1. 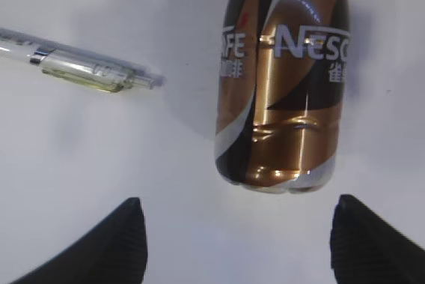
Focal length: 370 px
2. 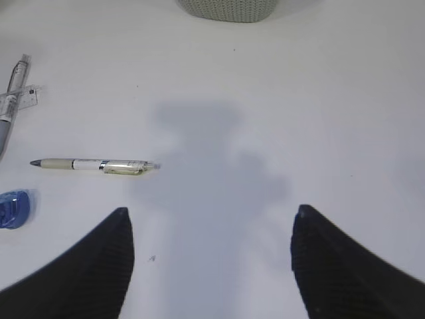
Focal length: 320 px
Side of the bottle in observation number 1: right.
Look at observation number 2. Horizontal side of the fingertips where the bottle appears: left
